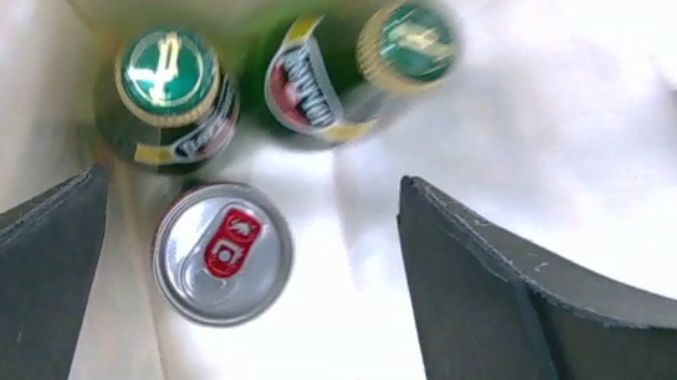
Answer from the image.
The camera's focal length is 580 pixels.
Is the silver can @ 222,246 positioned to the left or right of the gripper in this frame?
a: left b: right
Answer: a
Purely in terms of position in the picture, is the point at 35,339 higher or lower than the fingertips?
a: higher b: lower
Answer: b
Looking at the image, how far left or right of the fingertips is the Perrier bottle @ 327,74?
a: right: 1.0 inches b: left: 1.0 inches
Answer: a
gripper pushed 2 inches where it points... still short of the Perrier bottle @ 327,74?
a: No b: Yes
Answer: b
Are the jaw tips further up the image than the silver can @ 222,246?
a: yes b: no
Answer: a
